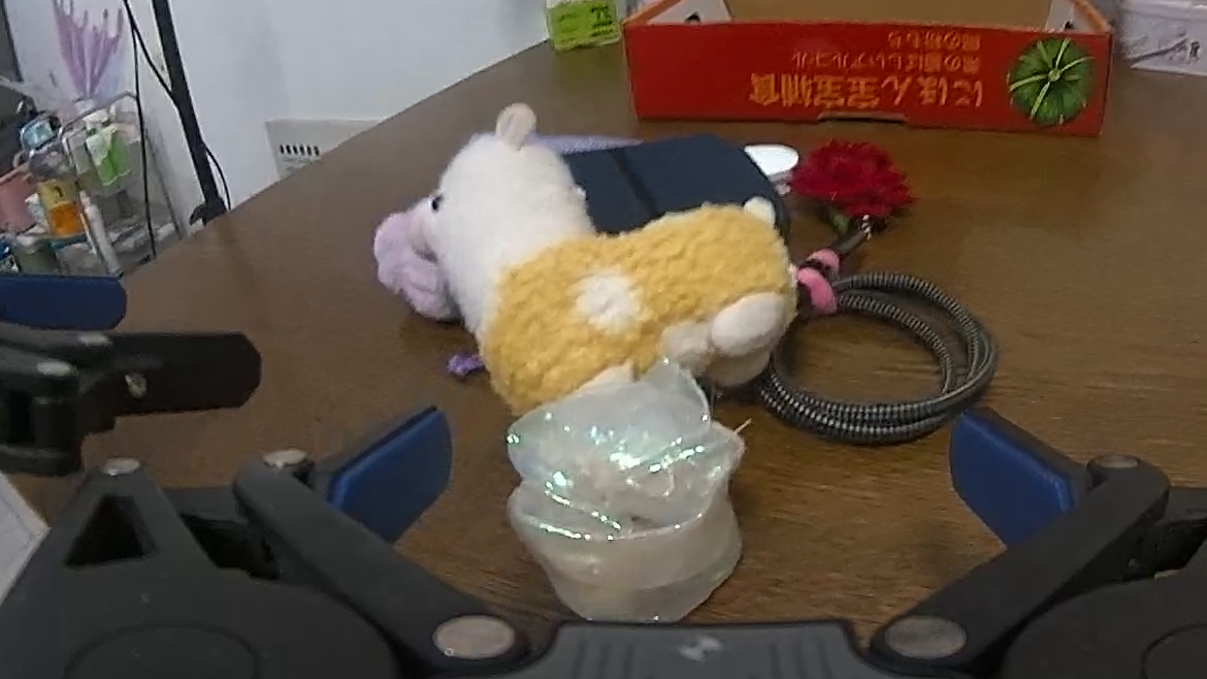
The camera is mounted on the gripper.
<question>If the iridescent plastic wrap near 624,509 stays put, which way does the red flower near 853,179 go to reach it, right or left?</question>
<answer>Left.</answer>
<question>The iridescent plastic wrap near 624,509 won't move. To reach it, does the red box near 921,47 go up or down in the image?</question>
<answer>Down.</answer>
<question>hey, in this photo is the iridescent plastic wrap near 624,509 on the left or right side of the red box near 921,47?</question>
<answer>Left.</answer>
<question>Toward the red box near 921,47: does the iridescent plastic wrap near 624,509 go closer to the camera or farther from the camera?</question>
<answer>Farther.</answer>
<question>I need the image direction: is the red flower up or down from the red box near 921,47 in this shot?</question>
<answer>Down.</answer>
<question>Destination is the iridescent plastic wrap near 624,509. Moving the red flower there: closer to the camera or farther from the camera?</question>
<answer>Closer.</answer>
